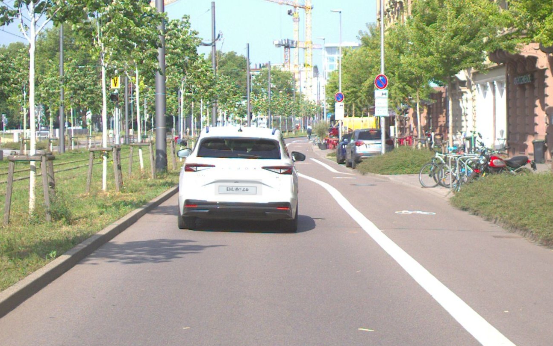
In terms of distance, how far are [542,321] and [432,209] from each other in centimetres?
1672

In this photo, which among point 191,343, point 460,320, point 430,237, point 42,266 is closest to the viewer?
point 191,343

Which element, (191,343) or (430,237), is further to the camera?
(430,237)

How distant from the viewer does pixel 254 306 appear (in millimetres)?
12679

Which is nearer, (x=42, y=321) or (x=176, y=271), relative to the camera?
(x=42, y=321)

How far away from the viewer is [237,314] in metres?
12.0

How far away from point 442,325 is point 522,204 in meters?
14.8

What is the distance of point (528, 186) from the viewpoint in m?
28.3

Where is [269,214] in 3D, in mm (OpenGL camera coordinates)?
(-105, -596, -21212)

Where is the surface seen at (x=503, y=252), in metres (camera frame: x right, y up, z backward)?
(3.00, -1.04, -19.36)

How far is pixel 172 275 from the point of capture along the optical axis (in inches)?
594

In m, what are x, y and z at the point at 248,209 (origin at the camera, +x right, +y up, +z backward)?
(-0.40, -0.53, -21.14)

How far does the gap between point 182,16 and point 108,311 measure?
132ft

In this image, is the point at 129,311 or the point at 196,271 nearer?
the point at 129,311

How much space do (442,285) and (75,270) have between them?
382 centimetres

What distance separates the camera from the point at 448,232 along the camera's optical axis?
22675 mm

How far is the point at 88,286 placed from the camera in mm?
13952

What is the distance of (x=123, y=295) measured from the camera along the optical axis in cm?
1325

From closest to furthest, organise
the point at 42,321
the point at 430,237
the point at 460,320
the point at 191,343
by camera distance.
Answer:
the point at 191,343 < the point at 42,321 < the point at 460,320 < the point at 430,237

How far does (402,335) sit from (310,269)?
16.5 ft

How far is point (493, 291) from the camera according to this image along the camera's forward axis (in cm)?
1448

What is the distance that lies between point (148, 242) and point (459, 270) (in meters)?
4.55

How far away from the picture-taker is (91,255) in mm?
16719
